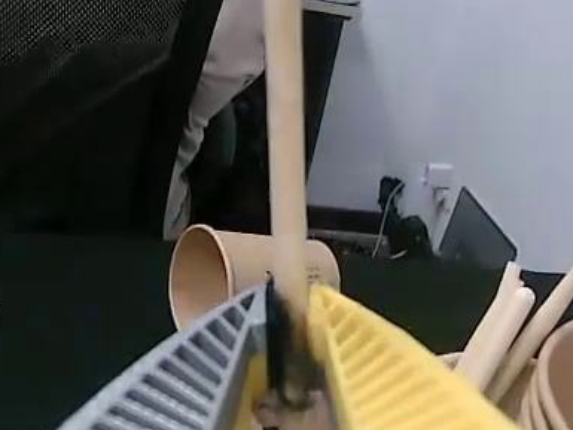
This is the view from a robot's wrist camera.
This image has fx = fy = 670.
What's the range from the camera to the surface at (244, 278) in millimeters?
About 373 millimeters.
Judging from the image, how far is the surface at (34, 387) from the surface at (563, 2) in millimeters?
It comes to 981 millimeters.
Distance from camera to the surface at (447, 319): does it exceed 200 millimeters?
yes
Which is the more faraway one, the surface at (34, 387) or the surface at (491, 40)?
My answer is the surface at (491, 40).
